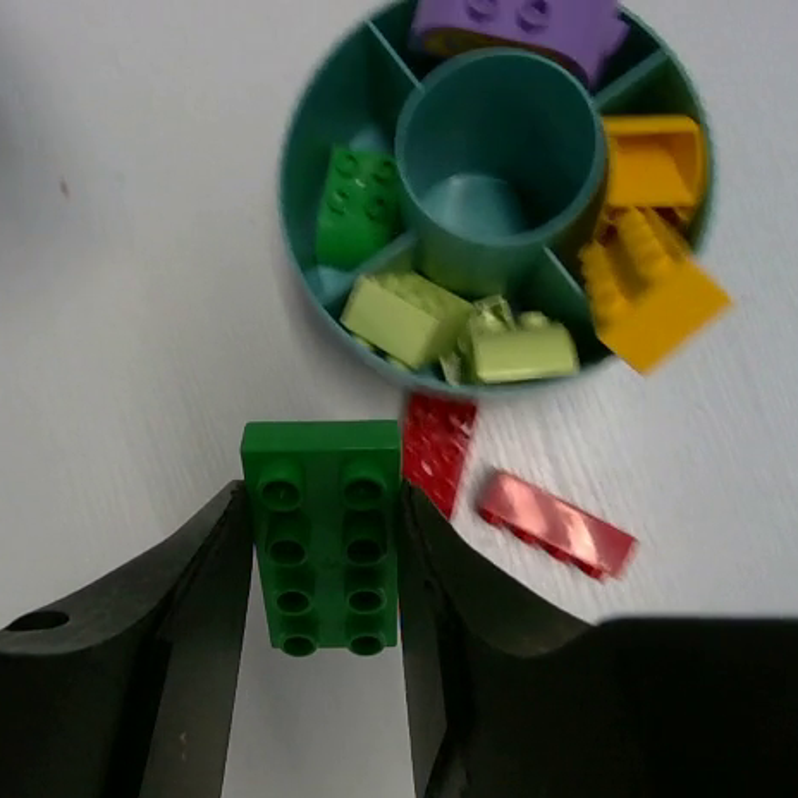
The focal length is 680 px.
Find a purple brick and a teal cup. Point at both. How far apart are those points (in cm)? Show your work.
Purple brick: pixel (575, 33), depth ≈ 20.3 cm
Teal cup: pixel (499, 141), depth ≈ 25.6 cm
Gap in the image plane ≈ 1.7 cm
Depth gap = 25.6 − 20.3 = 5.3 cm
Distance = √(gap in the image plane² + depth gap²) = √(1.7² + 5.3²) = 5.6 cm
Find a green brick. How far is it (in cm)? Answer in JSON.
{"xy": [324, 480], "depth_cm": 13.3}
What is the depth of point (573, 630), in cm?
7.3
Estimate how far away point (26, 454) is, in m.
0.342
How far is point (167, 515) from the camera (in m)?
0.334
